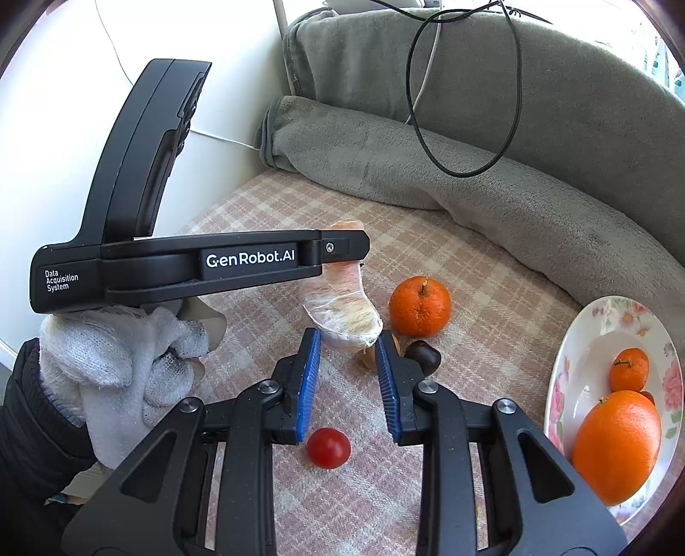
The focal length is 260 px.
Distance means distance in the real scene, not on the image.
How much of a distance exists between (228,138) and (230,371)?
29.6cm

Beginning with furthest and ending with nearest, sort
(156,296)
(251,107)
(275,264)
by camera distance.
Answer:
(251,107), (275,264), (156,296)

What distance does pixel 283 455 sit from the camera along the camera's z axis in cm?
13.0

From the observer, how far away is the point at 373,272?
0.694 ft

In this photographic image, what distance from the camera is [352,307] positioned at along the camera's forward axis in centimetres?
13.2

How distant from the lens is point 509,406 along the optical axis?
0.062 m

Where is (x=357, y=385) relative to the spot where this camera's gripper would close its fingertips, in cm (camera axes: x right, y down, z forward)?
(0.7, 3.8, 2.9)

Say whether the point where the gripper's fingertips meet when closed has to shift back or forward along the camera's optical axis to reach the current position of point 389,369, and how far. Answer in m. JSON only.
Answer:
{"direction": "back", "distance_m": 0.038}

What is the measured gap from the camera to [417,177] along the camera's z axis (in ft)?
0.723

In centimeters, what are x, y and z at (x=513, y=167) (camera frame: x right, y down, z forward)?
(13.7, -8.4, 17.1)

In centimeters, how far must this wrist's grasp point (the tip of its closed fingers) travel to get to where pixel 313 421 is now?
6.4

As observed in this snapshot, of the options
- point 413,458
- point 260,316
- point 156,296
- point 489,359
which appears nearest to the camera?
point 156,296

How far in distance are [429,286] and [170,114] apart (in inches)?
6.44

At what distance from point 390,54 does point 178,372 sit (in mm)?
307

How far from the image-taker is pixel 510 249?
0.192m

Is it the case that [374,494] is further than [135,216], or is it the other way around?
[374,494]

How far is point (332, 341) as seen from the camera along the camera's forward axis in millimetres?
123

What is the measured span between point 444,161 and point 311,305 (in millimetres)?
161

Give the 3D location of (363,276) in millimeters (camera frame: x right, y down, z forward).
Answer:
(15, 5, 210)

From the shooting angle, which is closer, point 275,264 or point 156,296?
point 156,296

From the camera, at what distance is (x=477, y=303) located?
180 millimetres

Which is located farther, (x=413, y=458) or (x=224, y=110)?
(x=224, y=110)

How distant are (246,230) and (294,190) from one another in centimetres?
7.9

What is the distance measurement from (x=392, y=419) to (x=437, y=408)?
15 millimetres

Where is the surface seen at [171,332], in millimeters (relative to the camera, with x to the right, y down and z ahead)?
(-78, 28, 97)

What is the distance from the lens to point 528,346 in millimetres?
151

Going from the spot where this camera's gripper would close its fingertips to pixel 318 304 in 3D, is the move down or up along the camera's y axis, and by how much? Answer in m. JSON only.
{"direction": "up", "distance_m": 0.019}
